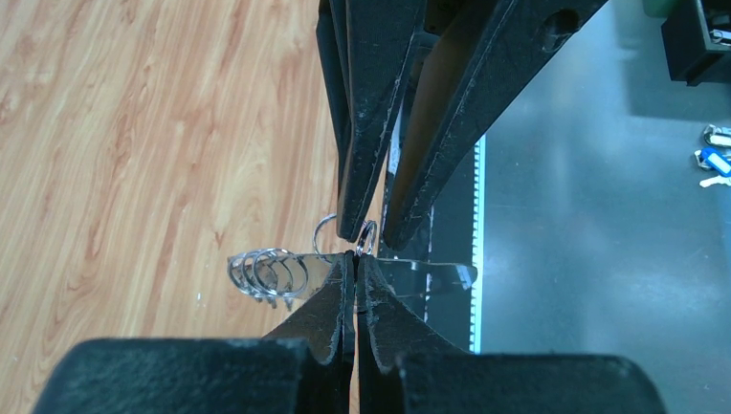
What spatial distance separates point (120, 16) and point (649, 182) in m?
0.81

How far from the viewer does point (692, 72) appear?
59.1 centimetres

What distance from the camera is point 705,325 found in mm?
500

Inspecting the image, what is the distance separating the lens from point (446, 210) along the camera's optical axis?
0.54m

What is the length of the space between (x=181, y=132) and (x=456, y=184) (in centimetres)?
38.6

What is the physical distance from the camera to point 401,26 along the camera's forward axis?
0.301ft

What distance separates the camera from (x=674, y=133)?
23.14 inches

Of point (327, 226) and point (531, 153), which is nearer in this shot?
point (327, 226)

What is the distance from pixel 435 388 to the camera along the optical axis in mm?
32

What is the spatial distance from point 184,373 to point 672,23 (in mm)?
804

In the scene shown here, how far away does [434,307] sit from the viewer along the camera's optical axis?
0.50m

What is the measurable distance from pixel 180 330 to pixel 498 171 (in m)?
0.45

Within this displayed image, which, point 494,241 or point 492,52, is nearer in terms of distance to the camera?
point 492,52

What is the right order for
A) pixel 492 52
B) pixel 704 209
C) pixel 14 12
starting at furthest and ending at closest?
pixel 14 12 → pixel 704 209 → pixel 492 52

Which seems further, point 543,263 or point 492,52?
point 543,263

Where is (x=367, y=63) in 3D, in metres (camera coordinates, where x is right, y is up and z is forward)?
(0.000, 0.034, 0.097)

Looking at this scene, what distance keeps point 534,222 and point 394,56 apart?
0.49 meters

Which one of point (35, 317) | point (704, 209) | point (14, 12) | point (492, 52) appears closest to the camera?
point (492, 52)

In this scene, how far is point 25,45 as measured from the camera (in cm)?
61.5

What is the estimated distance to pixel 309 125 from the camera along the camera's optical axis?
22.86 inches

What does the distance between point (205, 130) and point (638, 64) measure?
64.7 cm

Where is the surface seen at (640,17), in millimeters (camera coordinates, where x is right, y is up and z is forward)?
(434, 299, 657)

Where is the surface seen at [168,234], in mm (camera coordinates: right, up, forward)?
(-252, -36, 523)
